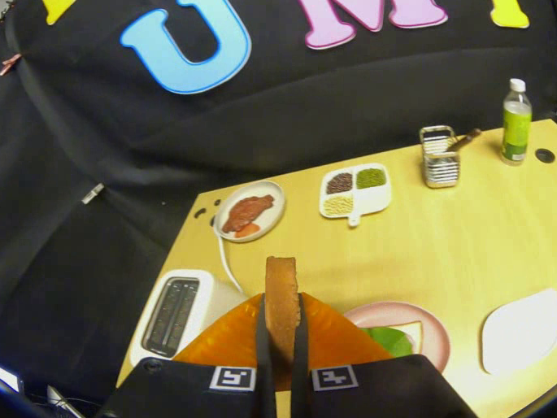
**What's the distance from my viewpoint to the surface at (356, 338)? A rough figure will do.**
About 95 millimeters.

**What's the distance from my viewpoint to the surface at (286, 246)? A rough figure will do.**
About 562 millimeters.

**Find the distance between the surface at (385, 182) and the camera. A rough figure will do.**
About 538 millimeters.

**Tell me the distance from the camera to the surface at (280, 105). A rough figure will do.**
About 602 millimeters.

